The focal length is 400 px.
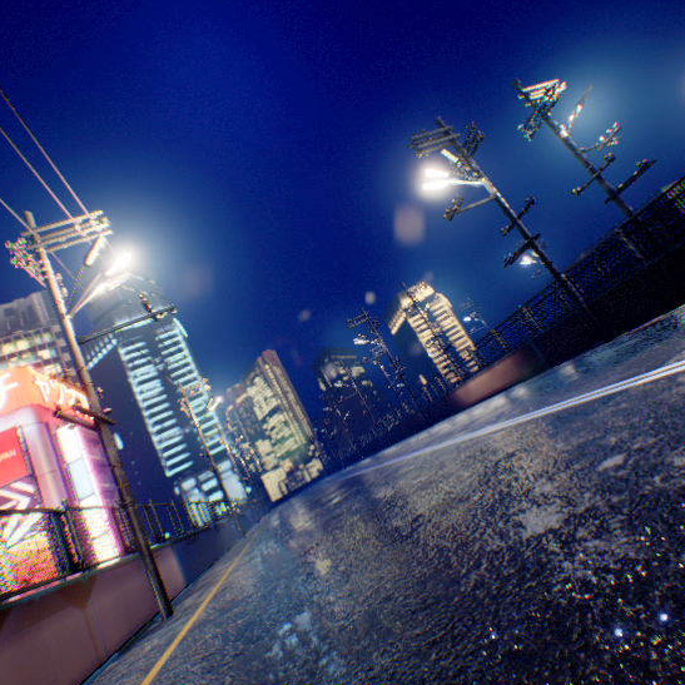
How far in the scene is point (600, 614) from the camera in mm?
1320

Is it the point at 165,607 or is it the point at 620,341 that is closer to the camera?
the point at 165,607

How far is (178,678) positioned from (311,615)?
1.40m

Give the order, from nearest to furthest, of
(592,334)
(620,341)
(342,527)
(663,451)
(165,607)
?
(663,451) < (342,527) < (165,607) < (620,341) < (592,334)

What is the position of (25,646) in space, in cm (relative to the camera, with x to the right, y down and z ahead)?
(-367, 353, 489)

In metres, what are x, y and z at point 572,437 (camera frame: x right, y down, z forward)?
(2.12, 0.87, 3.64)

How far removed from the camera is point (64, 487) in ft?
114

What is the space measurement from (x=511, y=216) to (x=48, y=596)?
1464 centimetres

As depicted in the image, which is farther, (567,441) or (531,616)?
(567,441)

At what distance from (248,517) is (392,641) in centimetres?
3673

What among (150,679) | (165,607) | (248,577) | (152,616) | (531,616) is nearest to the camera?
(531,616)

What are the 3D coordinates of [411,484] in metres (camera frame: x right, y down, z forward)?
(1.13, 2.30, 6.56)

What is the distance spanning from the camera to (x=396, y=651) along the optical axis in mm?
1833

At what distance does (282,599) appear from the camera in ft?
13.1

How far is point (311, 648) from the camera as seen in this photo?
7.97ft

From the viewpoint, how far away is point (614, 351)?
8.62m

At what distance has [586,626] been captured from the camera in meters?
1.30

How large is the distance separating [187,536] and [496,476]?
42.4 ft

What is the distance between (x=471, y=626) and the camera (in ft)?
5.51

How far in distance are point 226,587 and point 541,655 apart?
7.09 meters

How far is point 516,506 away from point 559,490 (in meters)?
0.31

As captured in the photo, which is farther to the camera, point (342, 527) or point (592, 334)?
point (592, 334)

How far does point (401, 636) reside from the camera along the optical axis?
1938 mm
